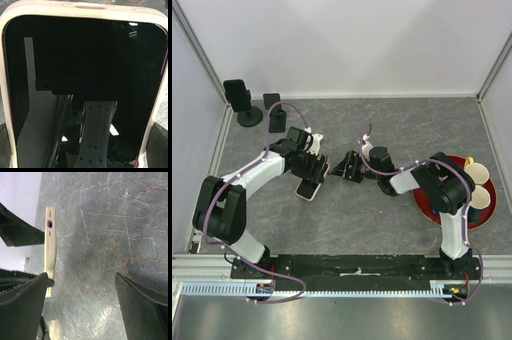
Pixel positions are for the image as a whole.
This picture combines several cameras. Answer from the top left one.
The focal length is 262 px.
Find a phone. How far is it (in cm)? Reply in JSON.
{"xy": [86, 88], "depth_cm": 12.3}
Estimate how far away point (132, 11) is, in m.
0.102
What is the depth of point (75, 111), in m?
0.130
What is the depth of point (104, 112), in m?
0.130
